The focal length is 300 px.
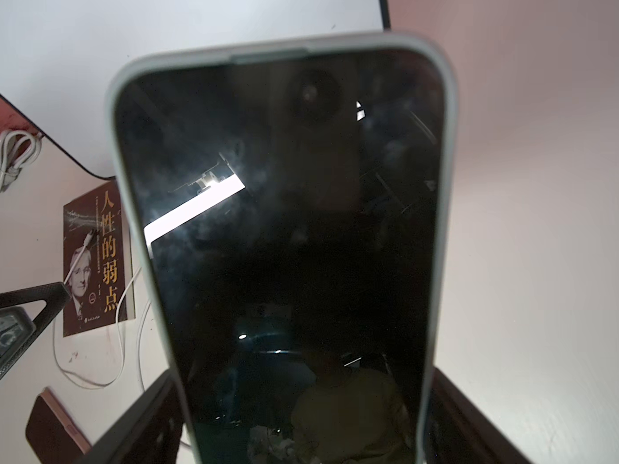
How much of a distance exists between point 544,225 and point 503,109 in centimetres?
10.7

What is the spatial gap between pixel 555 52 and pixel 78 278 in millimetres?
665

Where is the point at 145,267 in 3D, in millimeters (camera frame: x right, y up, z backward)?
(-41, -8, -74)

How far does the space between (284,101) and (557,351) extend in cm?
30.6

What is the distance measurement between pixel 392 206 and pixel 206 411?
7.7cm

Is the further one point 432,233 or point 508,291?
point 508,291

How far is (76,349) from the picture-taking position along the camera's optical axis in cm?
46.7

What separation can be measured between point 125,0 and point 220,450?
0.956 ft

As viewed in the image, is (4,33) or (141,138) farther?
(4,33)

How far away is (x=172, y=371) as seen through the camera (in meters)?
0.086

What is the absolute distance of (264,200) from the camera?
68 millimetres

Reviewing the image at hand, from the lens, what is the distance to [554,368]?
25.6 centimetres

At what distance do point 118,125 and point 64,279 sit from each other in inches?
22.19

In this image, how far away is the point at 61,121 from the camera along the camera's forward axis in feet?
1.090

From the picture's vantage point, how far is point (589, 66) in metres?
0.268

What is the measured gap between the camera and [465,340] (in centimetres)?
27.9

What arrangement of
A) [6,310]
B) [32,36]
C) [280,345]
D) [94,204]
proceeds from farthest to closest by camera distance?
[94,204], [32,36], [6,310], [280,345]

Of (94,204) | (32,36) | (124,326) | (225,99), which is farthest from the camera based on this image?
(94,204)

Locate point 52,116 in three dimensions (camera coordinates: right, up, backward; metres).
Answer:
(-0.299, 0.125, -0.327)

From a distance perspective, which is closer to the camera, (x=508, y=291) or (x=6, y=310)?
(x=6, y=310)

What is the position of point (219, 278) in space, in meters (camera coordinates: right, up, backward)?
(-0.023, -0.011, -0.075)

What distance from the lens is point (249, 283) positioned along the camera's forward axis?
0.076 m

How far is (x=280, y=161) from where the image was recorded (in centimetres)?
6.5
